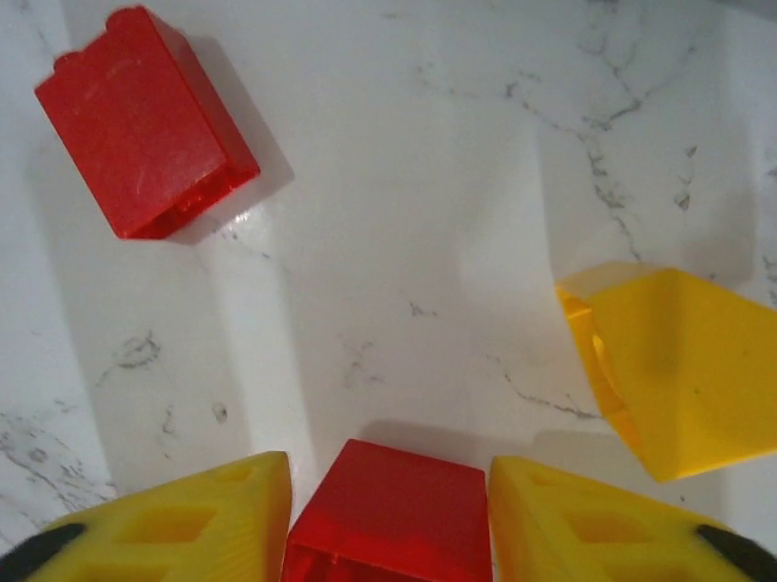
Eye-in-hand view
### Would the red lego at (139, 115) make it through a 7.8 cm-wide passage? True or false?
True

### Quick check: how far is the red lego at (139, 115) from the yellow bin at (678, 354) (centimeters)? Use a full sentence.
The 3D distance between the red lego at (139, 115) and the yellow bin at (678, 354) comes to 11.0 cm.

